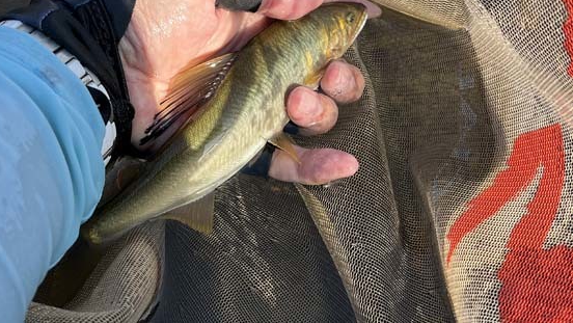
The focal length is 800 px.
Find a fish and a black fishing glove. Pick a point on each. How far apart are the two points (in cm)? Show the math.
Fish: at (227, 120), depth ≈ 44.7 cm
Black fishing glove: at (114, 11), depth ≈ 45.7 cm
Difference in the image plane ≈ 9.0 cm
Depth difference = 45.7 - 44.7 = 1.0 cm
Straight-line distance = √(difference in the image plane² + depth difference²) = √(9.0² + 1.0²) = 9.1 cm
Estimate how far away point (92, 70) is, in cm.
43.7
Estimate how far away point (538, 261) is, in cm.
38.7
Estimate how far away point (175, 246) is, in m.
0.507
